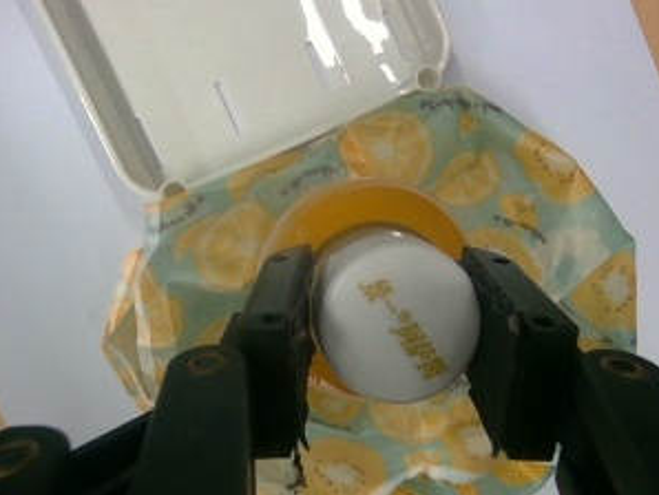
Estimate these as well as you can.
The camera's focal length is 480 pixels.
the lemon-patterned cloth seen at (405, 469) camera distance (inches): 10
the white cap seen at (394, 303) to the lemon-patterned cloth seen at (405, 469) straight line (inches): 8
